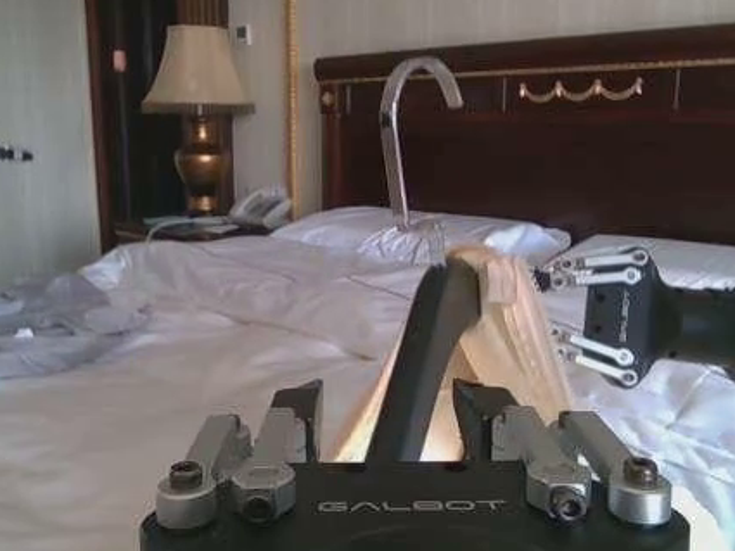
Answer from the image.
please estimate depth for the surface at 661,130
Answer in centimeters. about 172.1 cm
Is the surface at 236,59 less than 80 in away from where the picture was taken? no
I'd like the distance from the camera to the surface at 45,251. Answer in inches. about 138.7 in
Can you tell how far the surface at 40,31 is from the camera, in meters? about 3.325 m
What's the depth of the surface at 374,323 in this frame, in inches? about 43.7 in
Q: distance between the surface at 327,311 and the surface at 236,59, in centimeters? about 191.9 cm
